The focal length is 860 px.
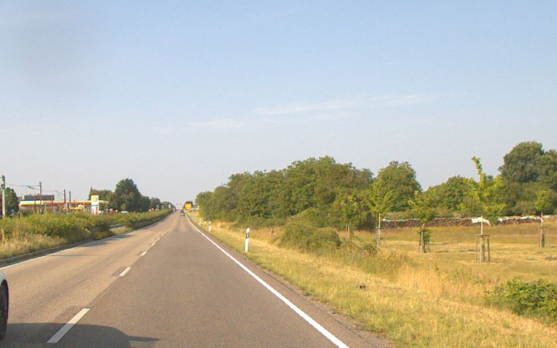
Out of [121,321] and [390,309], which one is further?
[390,309]

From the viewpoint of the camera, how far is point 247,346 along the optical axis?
10.3 m

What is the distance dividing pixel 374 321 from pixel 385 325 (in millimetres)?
173

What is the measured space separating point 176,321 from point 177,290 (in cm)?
562

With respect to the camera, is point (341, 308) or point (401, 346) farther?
point (341, 308)

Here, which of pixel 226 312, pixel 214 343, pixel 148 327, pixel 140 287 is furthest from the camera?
pixel 140 287

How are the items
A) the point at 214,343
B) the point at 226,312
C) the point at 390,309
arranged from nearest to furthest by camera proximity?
the point at 214,343 → the point at 226,312 → the point at 390,309

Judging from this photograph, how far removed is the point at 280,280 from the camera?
72.6ft

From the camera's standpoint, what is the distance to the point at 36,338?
10604 mm

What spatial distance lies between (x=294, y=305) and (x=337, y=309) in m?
0.76

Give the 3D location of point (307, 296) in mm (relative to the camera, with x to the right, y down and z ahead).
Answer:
(589, 2430, 17801)

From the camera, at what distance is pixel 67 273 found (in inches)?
903

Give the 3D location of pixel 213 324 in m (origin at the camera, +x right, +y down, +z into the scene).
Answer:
(-0.93, 2.08, 12.22)

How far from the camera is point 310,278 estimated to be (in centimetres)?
2266

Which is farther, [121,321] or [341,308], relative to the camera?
[341,308]

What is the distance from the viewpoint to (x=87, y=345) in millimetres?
10094

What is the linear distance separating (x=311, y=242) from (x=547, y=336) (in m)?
35.5

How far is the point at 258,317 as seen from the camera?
1345cm

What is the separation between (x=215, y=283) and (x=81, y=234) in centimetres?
2996

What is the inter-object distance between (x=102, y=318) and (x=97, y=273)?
1051cm

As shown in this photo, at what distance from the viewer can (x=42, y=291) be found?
56.2ft

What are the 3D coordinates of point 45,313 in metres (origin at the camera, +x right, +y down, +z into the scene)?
(-3.71, 2.12, 13.30)

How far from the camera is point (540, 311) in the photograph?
17.0m
